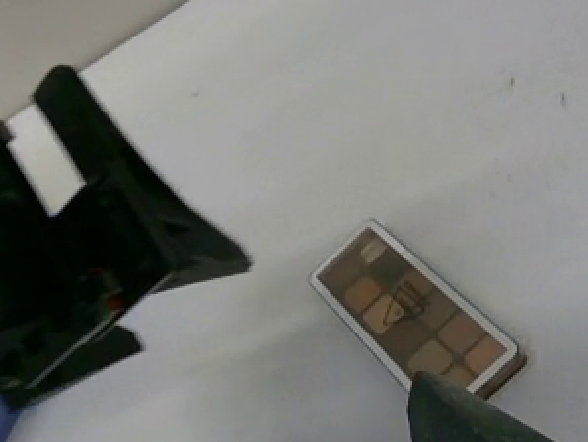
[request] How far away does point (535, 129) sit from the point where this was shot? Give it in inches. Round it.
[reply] 17 in.
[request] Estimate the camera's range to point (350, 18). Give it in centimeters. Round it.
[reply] 59 cm.
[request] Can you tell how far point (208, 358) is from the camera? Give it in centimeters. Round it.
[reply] 47 cm.
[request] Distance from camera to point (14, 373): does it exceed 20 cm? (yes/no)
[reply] Yes.
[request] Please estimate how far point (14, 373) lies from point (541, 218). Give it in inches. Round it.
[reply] 10 in.
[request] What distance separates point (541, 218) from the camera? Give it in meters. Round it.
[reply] 0.40 m.
